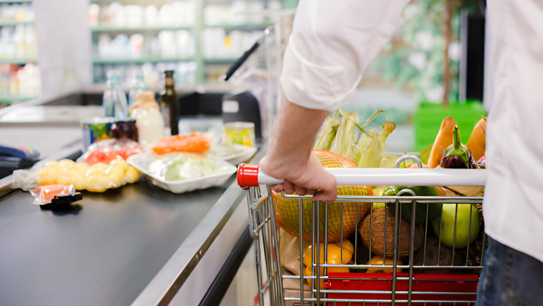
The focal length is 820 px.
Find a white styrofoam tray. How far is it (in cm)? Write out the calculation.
Location: (183, 184)
Edge pixels: (126, 160), (227, 178)
Size in pixels = √((227 - 126)² + (178 - 160)²) = 103 px
Actual size ≈ 23.0 cm
Distance = focal length × actual size / size in pixels = 820 × 23.0 / 103 = 183.1 cm
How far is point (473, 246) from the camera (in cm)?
146.5
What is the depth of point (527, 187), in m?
1.136
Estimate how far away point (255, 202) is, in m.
1.388
